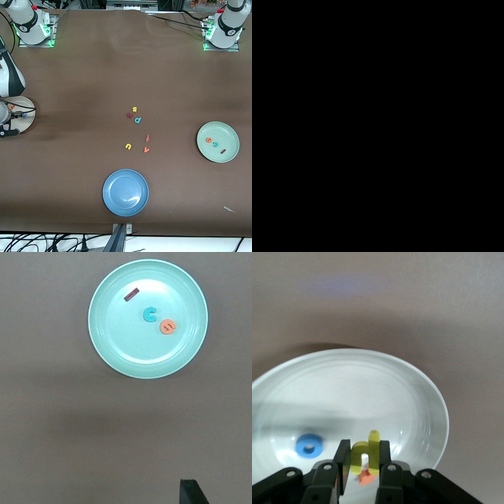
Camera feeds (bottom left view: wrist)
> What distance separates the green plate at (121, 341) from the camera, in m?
about 0.55 metres
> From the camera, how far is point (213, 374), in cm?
about 58 centimetres
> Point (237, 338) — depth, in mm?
about 567 millimetres
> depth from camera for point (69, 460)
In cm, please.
about 61 centimetres
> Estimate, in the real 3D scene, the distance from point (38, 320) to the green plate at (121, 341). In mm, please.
about 148 millimetres
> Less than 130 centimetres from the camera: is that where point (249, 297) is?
yes
